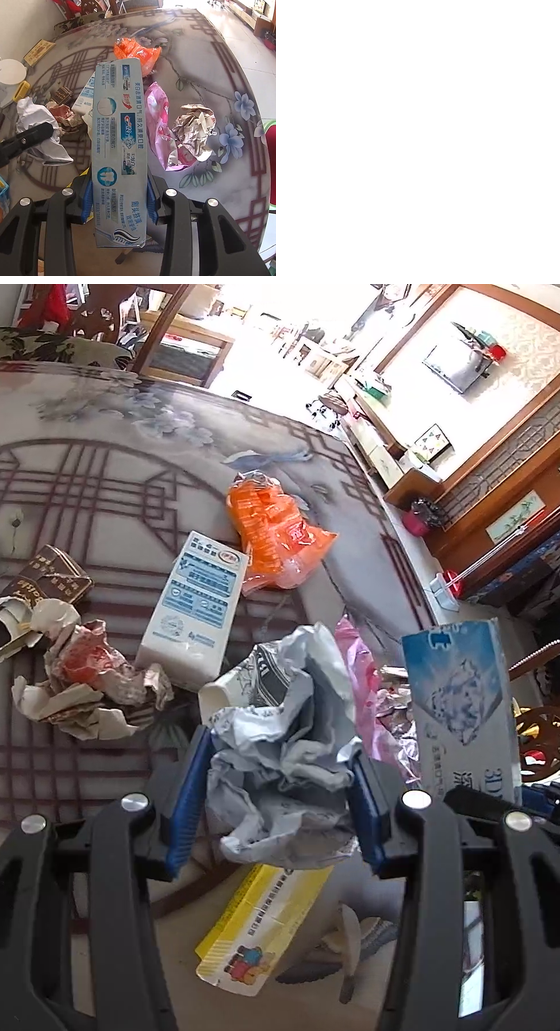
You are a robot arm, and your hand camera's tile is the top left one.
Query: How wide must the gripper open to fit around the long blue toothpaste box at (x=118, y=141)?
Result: roughly 37 mm
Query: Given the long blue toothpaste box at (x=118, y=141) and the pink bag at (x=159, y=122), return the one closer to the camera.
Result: the long blue toothpaste box
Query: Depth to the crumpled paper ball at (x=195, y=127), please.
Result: roughly 165 mm
